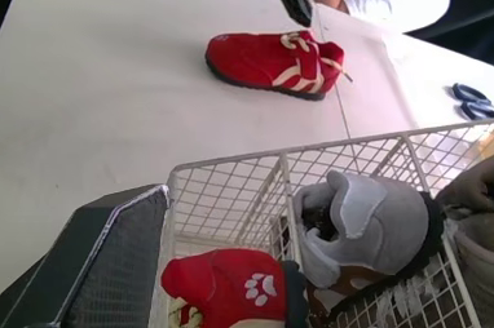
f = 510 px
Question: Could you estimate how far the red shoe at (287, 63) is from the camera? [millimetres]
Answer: 587 mm

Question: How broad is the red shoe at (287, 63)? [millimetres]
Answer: 63 mm

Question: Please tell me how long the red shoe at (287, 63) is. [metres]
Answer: 0.16 m

